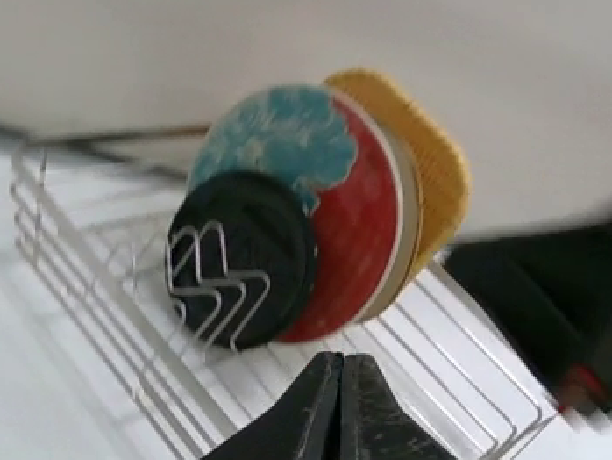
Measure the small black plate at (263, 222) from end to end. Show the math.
Actual size: about 14.2 cm
Edge pixels: (241, 172), (241, 348)
Apparent size = 348 - 172 = 176 px
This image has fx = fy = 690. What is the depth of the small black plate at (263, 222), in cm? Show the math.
Distance from the camera = focal length * actual size / apparent size = 690 * 14.2 / 176 = 55.7 cm
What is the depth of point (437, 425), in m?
0.653
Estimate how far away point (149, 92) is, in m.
0.684
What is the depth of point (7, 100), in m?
0.648
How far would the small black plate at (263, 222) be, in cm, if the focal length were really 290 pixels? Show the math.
Distance from the camera = focal length * actual size / apparent size = 290 * 14.2 / 176 = 23.4 cm
